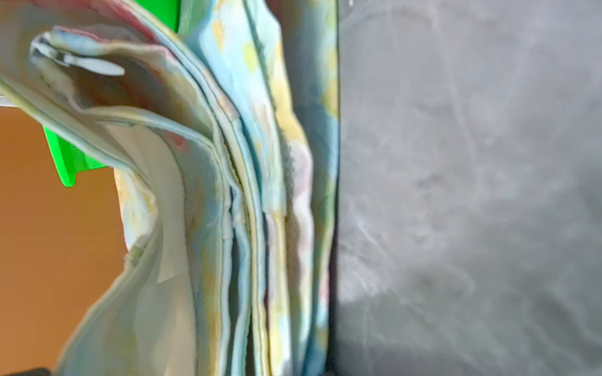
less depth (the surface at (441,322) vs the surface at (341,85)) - The surface at (441,322).
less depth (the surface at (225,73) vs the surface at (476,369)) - The surface at (476,369).
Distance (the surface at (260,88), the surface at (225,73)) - 1.7 cm.
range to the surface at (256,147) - 10.4 cm.
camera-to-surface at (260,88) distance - 9.8 cm.
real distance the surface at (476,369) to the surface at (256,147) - 7.2 cm.
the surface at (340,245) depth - 9.7 cm.
